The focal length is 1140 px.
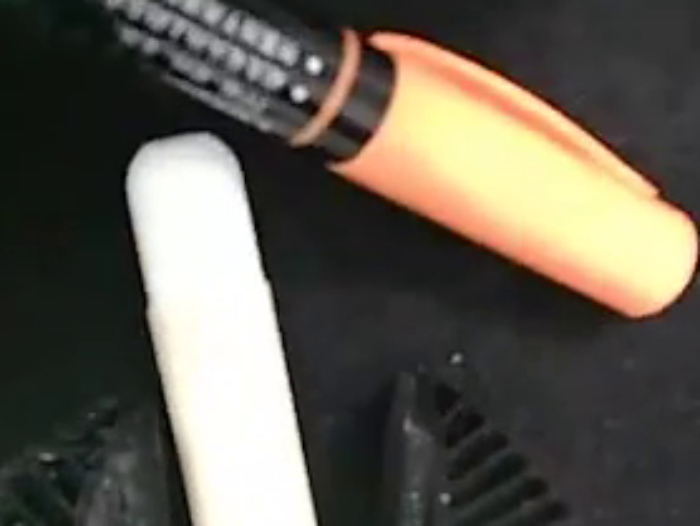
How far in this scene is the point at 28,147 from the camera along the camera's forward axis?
0.12m

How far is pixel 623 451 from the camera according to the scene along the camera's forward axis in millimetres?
136

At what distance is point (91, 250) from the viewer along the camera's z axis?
12.1cm

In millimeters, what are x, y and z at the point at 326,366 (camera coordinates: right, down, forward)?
(-3, 12, 127)

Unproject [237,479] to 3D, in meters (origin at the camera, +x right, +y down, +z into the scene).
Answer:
(-0.012, 0.023, 0.119)

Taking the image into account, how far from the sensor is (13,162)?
0.12 m

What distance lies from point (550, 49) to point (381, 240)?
28 millimetres

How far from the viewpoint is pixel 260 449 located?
119 mm

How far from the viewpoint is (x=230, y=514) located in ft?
0.39

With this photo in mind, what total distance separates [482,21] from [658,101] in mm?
22

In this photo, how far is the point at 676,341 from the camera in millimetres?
136

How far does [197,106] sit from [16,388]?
1.43 inches

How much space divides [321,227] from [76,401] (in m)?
0.03

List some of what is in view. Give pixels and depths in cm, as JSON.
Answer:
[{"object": "cream-white stick", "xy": [217, 280], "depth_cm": 11.6}, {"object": "orange-capped marker", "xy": [232, 18], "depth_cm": 9.8}]

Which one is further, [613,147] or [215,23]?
[613,147]

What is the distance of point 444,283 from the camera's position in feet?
0.42
